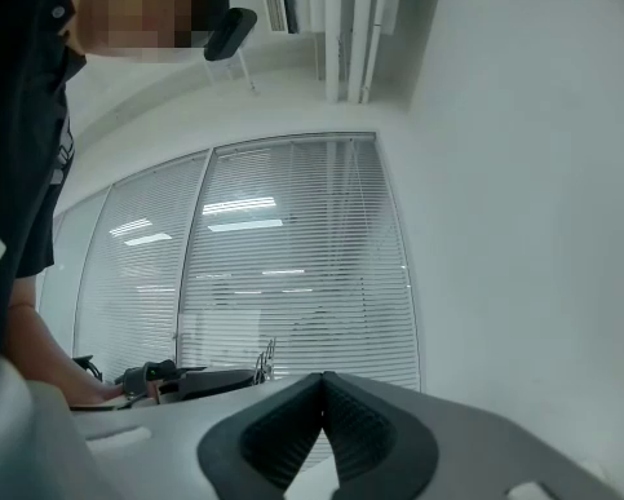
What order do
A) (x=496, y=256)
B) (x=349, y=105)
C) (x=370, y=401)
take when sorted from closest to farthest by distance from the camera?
1. (x=370, y=401)
2. (x=496, y=256)
3. (x=349, y=105)

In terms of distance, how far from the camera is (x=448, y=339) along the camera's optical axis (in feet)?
1.927

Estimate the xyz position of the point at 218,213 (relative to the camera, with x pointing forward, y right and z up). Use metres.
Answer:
(0.959, -0.475, 0.191)

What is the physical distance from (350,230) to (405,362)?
58.1 cm

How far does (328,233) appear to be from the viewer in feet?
2.777

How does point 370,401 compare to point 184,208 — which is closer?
point 370,401

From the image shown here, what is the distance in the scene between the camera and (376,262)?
0.772 m

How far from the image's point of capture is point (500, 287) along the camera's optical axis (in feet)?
1.551

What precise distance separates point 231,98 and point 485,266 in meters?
1.933

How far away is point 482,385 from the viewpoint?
1.503 ft

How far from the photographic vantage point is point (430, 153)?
35.37 inches

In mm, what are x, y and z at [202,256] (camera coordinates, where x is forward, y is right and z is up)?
(877, -526, -23)

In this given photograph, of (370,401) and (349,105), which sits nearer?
(370,401)

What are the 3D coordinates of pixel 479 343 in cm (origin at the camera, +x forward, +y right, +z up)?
(52.3, 61.6, -32.7)

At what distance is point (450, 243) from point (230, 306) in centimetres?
96.3

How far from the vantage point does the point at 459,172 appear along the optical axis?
0.677m

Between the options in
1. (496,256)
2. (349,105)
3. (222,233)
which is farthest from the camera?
(349,105)

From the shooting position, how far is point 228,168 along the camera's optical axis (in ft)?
3.550

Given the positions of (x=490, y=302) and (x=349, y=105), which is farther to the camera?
(x=349, y=105)

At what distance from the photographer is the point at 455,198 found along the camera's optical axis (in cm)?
75.0

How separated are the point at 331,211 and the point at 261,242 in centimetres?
34.3

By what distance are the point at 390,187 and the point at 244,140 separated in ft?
2.931

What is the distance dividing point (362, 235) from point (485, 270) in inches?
19.82
